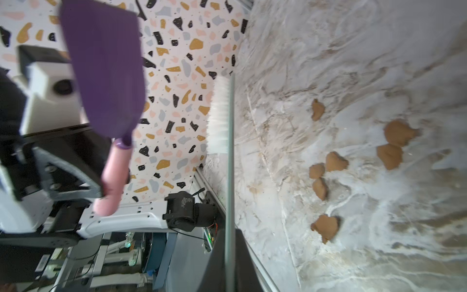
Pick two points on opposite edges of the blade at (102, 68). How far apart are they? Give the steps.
True size ~ 4.9 cm
Opposite edges: (73, 72), (142, 63)
Apparent size = sqrt((142 - 73)**2 + (72 - 63)**2) = 70 px
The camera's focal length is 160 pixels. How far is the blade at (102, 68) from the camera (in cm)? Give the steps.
Distance = focal length * true size / apparent size = 160 * 4.9 / 70 = 11.2 cm
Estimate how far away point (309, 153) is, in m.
0.283
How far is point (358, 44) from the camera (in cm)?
25.5
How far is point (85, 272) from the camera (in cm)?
66.1
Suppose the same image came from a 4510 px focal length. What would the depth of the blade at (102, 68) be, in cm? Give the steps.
Distance = focal length * true size / apparent size = 4510 * 4.9 / 70 = 315.7 cm
